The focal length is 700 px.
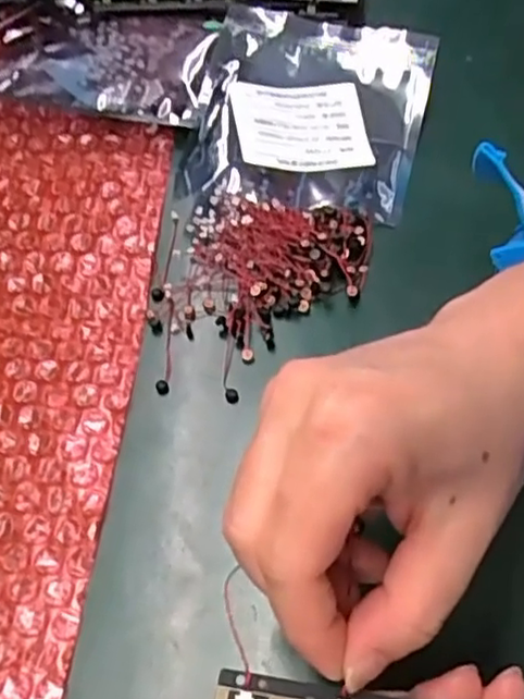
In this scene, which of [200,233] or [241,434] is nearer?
[241,434]

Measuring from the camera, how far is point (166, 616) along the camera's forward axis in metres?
0.22

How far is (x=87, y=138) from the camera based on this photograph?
1.120 ft

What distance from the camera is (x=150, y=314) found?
0.29m

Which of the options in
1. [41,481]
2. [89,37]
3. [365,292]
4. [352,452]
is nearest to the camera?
[352,452]

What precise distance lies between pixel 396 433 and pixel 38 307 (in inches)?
7.65

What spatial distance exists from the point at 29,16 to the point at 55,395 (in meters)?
0.22

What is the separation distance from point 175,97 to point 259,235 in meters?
0.09

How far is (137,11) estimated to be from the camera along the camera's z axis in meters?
0.37

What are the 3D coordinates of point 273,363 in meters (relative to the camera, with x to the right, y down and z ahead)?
(0.005, 0.007, 0.273)

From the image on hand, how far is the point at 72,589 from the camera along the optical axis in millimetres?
227

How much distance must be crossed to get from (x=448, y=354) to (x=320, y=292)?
0.12 metres

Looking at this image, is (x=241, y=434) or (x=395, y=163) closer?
(x=241, y=434)

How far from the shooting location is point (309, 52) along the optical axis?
342 millimetres

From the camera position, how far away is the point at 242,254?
11.49 inches

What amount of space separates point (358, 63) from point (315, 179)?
0.07 m

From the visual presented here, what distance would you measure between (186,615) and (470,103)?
0.26 m

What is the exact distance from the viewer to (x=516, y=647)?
202 mm

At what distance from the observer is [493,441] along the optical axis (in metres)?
0.15

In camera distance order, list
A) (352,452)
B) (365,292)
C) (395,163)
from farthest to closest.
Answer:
(395,163) → (365,292) → (352,452)

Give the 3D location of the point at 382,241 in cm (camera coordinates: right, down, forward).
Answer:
(5.1, -4.4, 29.8)

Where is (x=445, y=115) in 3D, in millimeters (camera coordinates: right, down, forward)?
(85, -105, 330)
